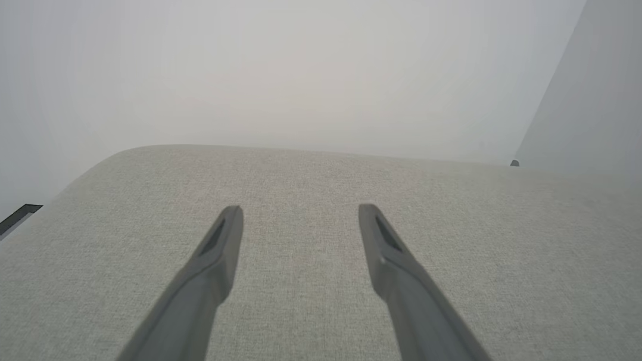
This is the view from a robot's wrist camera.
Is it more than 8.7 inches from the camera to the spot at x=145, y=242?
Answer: Yes.
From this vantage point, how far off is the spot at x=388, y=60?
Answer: Looks like 25.5 inches.
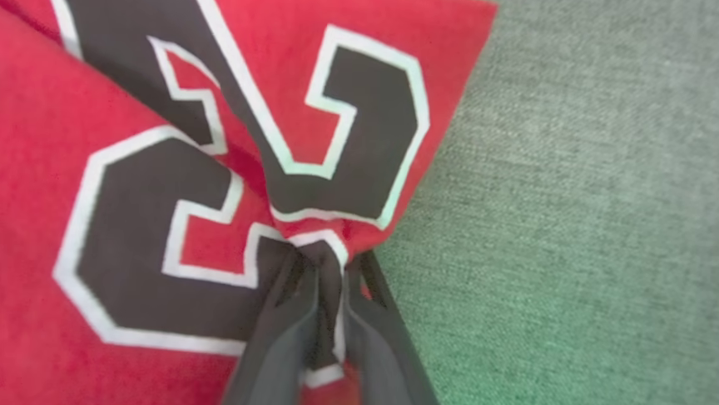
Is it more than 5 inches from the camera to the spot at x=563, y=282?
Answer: No.
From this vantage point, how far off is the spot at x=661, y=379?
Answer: Looks like 4.0 inches.
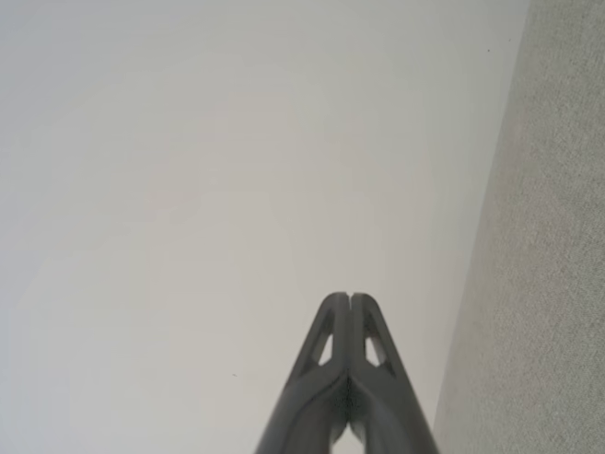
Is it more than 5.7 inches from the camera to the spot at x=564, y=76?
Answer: Yes.
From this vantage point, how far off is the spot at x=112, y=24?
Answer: Looks like 18.2 inches.
